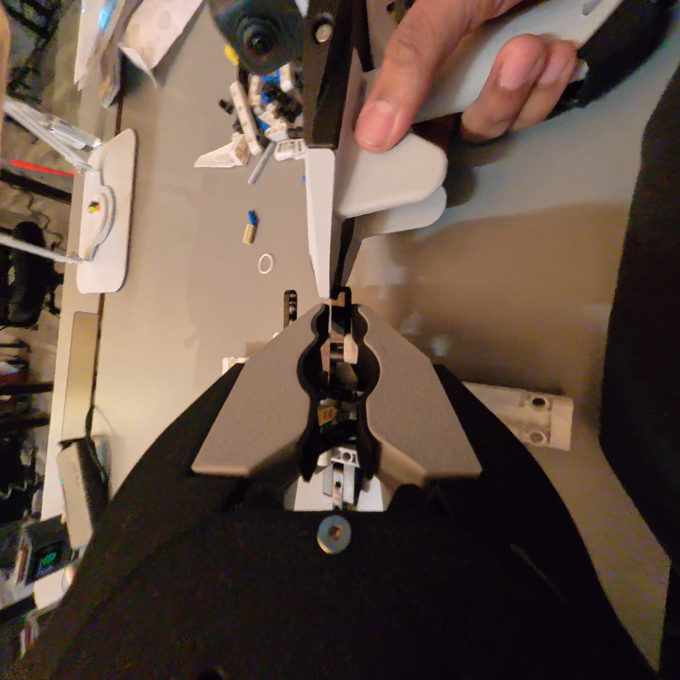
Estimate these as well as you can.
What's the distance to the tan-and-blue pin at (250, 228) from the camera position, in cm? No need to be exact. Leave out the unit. 25
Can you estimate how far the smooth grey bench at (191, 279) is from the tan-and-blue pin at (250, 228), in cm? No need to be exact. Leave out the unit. 10
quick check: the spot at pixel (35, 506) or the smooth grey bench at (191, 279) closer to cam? smooth grey bench at (191, 279)
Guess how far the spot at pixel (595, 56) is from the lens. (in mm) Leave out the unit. 109
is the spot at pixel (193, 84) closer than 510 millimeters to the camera yes
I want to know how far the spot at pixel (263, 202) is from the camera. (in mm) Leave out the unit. 255
